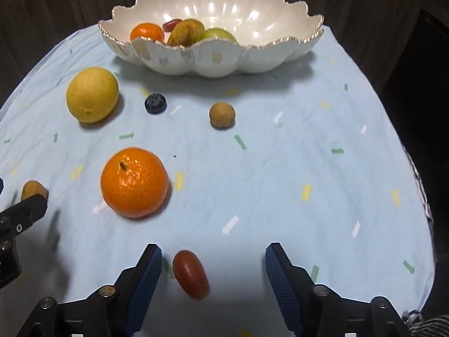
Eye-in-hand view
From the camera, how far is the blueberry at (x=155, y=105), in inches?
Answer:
7.5 in.
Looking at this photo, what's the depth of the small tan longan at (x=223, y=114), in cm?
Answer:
17.5 cm.
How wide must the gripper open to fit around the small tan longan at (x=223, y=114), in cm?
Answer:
2.2 cm.
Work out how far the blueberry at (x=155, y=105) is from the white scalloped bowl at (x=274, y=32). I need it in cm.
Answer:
22.1 cm.
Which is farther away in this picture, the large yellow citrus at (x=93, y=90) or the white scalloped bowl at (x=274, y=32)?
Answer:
The white scalloped bowl.
